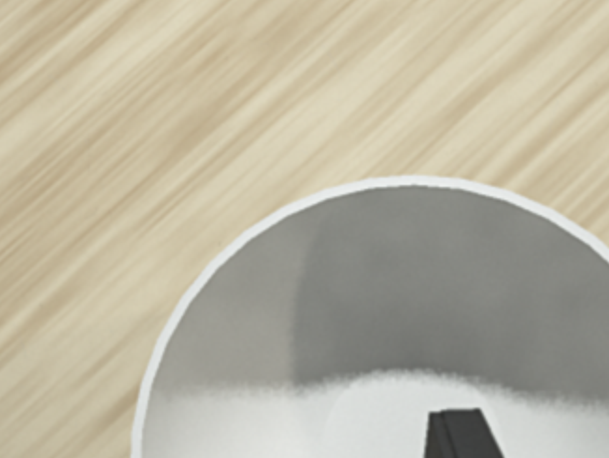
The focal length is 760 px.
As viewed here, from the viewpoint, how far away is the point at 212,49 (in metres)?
0.34

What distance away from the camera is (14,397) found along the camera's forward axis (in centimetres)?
30.1

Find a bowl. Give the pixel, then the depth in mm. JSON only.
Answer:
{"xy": [339, 421], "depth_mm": 276}

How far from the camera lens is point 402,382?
27.7cm

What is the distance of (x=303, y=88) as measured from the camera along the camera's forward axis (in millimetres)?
323

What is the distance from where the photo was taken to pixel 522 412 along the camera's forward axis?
0.871ft
